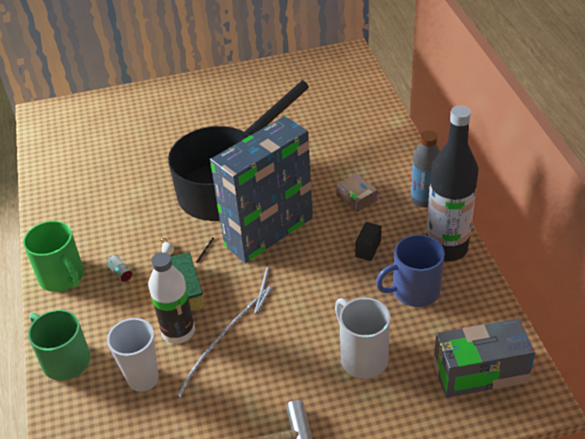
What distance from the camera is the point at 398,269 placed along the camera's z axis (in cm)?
139.4

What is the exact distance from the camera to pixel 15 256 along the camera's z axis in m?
2.409

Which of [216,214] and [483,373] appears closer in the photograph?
[483,373]

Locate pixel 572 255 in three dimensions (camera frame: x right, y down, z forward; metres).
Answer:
(0.489, 0.062, 1.489)

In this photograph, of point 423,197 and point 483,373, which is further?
point 423,197

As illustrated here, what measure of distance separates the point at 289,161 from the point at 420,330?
0.358m

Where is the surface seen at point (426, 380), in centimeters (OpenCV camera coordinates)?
(20.8, 25.0, 132.5)

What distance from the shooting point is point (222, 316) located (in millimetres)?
1437

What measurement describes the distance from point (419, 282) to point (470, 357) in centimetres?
17.2

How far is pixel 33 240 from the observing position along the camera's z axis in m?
1.491

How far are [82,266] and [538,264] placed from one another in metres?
0.856

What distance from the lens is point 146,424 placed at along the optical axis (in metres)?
1.295

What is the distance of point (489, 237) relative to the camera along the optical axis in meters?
1.861

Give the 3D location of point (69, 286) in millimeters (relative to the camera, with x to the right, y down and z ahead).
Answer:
(-392, 117, 1497)

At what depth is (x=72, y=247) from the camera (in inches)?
57.68

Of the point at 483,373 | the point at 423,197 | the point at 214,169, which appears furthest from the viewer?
the point at 423,197

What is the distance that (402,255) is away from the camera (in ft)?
4.726

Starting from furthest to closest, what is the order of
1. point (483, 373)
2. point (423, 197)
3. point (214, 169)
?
point (423, 197) → point (214, 169) → point (483, 373)

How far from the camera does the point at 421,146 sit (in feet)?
4.981

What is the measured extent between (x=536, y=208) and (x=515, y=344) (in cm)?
40.4

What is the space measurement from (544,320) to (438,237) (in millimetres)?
356

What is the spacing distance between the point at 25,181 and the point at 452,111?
88.5cm
